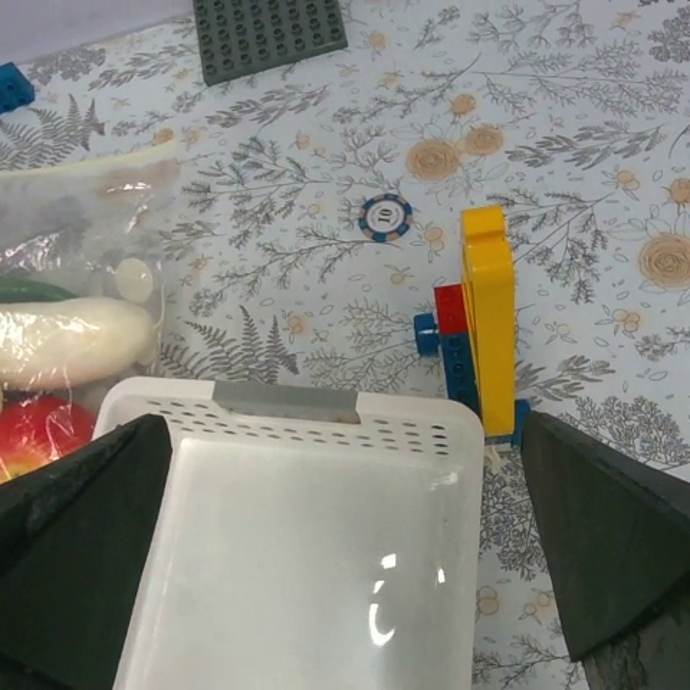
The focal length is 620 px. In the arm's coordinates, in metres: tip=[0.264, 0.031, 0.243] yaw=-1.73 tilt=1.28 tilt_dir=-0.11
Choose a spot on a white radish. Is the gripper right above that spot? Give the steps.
White radish: at (46, 345)
Going straight down, the gripper lands at: (426, 537)
Offset right in the picture ≈ -0.216 m
Offset up in the picture ≈ 0.109 m
Picture right, in the arm's axes = (cos(yaw), sin(yaw)) = (cos(-1.73), sin(-1.73)) = (-0.159, -0.987)
Picture up, in the arm's axes = (-sin(yaw), cos(yaw)) = (0.987, -0.159)
Move = offset right × picture right + offset up × picture up = -0.216 × (-0.159, -0.987) + 0.109 × (0.987, -0.159) = (0.142, 0.196) m
New position = tip + move = (0.264, 0.031) + (0.142, 0.196) = (0.406, 0.227) m
Distance to move = √(0.142² + 0.196²) = 0.242 m
Lined up (within 0.02 m)? 0.242 ≥ 0.02, so no
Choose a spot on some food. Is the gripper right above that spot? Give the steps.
Food: at (42, 427)
Going straight down, the gripper lands at: (426, 537)
Offset right in the picture ≈ -0.219 m
Offset up in the picture ≈ 0.062 m
Picture right, in the arm's axes = (cos(yaw), sin(yaw)) = (cos(-1.73), sin(-1.73)) = (-0.159, -0.987)
Picture up, in the arm's axes = (-sin(yaw), cos(yaw)) = (0.987, -0.159)
Move = offset right × picture right + offset up × picture up = -0.219 × (-0.159, -0.987) + 0.062 × (0.987, -0.159) = (0.096, 0.206) m
New position = tip + move = (0.264, 0.031) + (0.096, 0.206) = (0.360, 0.237) m
Distance to move = √(0.096² + 0.206²) = 0.227 m
Lined up (within 0.02 m)? 0.227 ≥ 0.02, so no
